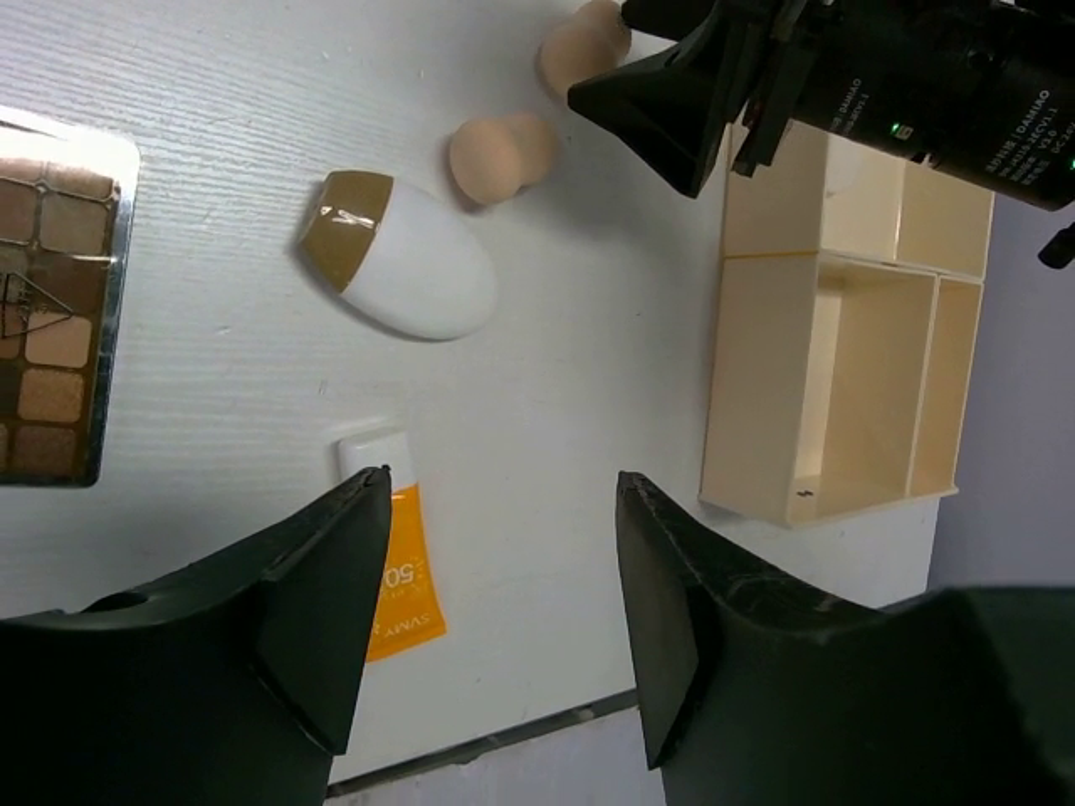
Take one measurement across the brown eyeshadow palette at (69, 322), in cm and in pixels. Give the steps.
True span ~ 13.2 cm
Edge pixels: (69, 126), (69, 486)
Span in pixels = 486 - 126 = 360 px
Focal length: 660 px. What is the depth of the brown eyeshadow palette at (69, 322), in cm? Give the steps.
Distance from the camera = focal length * true span / span in pixels = 660 * 13.2 / 360 = 24.2 cm
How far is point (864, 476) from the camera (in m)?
0.505
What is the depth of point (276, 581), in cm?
8.4
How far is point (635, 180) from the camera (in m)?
0.388
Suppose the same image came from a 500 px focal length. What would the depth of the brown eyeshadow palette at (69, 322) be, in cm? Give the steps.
Distance from the camera = focal length * true span / span in pixels = 500 * 13.2 / 360 = 18.3 cm
